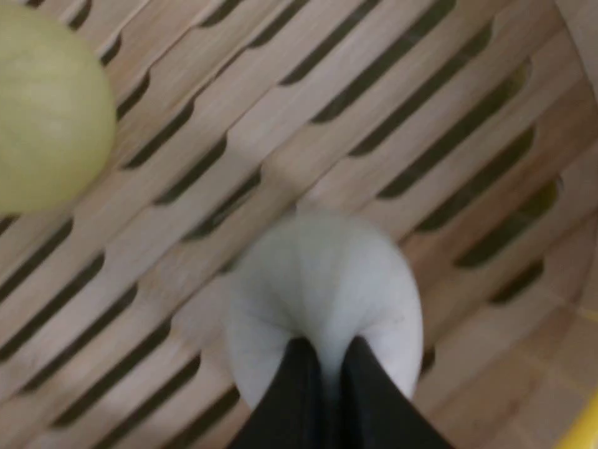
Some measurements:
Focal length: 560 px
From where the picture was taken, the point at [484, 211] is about 16 centimetres away.
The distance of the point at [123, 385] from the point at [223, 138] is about 8 centimetres.
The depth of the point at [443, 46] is 15 centimetres.
